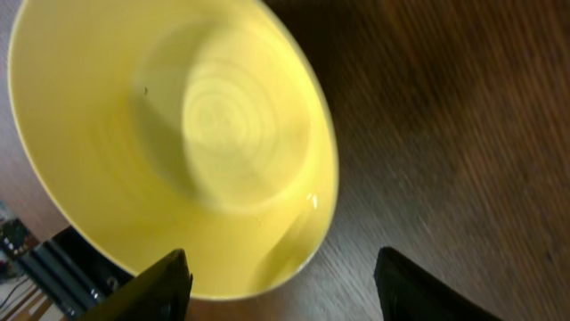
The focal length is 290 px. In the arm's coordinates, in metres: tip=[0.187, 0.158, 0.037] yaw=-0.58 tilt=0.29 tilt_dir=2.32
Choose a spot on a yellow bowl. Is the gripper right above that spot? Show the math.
Yellow bowl: pixel (171, 111)
Where the gripper would land: (305, 211)
Error right in the image ≈ -0.070 m
Error up in the image ≈ 0.036 m
Image right, in the arm's axes = (cos(yaw), sin(yaw)) = (cos(-0.58), sin(-0.58)) = (0.836, -0.548)
Image up, in the arm's axes = (-sin(yaw), cos(yaw)) = (0.548, 0.836)
Move = error right × image right + error up × image up = -0.070 × (0.836, -0.548) + 0.036 × (0.548, 0.836) = (-0.039, 0.068) m
Goal = tip + move = (0.187, 0.158) + (-0.039, 0.068) = (0.148, 0.226) m
Distance to move = √((-0.039)² + 0.068²) = 0.078 m
Lined up (within 0.02 m)? 0.078 ≥ 0.02, so no
